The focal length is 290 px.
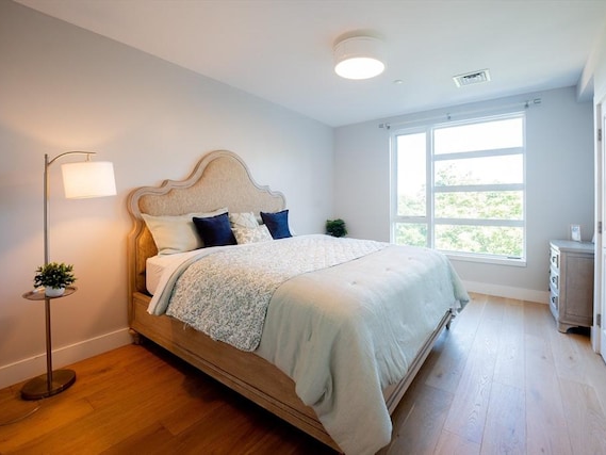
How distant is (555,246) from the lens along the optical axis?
9.21 ft

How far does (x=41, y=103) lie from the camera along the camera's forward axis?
7.05 ft

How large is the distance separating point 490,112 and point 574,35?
4.60ft

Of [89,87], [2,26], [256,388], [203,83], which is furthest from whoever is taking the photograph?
[203,83]

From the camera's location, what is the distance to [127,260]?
2.60m

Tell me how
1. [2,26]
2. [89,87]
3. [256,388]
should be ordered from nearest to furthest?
[256,388]
[2,26]
[89,87]

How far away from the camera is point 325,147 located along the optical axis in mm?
4887

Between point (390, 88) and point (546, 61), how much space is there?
1.45 meters

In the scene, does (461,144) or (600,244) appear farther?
(461,144)

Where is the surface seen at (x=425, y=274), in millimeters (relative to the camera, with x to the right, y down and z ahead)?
(858, 327, 2016)

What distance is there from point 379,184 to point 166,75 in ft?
10.4

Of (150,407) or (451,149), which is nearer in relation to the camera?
(150,407)

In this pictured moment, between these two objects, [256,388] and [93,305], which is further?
[93,305]

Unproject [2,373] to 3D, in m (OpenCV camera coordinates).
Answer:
(-1.99, 0.97, 2.03)

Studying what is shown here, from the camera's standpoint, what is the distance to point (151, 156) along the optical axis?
273 cm

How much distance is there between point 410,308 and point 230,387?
3.81 ft

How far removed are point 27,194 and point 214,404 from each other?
1926 millimetres

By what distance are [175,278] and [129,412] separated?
0.80 meters

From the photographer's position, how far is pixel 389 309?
1.49 metres

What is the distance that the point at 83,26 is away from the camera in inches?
90.3

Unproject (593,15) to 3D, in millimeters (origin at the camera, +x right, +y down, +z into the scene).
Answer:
(2072, -1508, 2008)

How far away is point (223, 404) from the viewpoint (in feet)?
5.88

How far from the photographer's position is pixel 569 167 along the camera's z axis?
3.22 m
